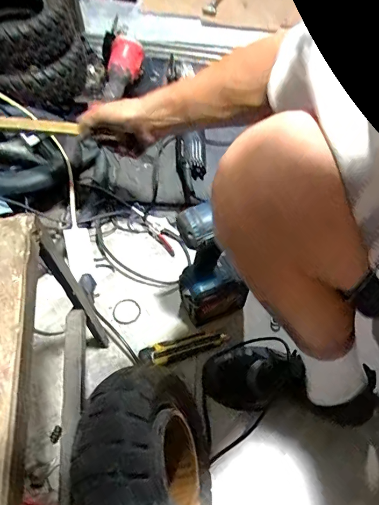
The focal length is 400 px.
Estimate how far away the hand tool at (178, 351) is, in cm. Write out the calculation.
Edges: (140, 361), (228, 337)
True span across the view ~ 16.3 cm
Span in pixels = sqrt((228 - 140)**2 + (361 - 337)**2) = 91 px
Distance from the camera = focal length * true span / span in pixels = 400 * 16.3 / 91 = 71.6 cm
